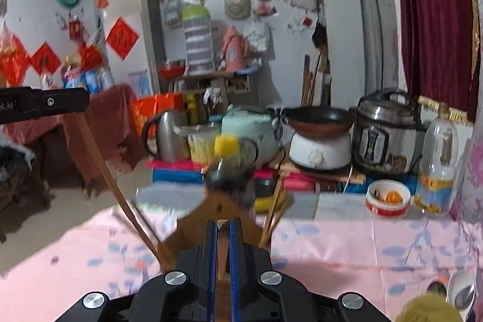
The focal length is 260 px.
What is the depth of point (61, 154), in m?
2.26
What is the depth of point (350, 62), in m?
1.85
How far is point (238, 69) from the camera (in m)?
2.01
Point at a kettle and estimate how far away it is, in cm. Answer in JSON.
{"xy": [172, 146], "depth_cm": 109.1}
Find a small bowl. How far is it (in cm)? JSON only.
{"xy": [378, 207], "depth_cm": 52.9}
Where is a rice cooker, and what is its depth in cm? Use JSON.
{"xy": [387, 125], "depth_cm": 70.4}
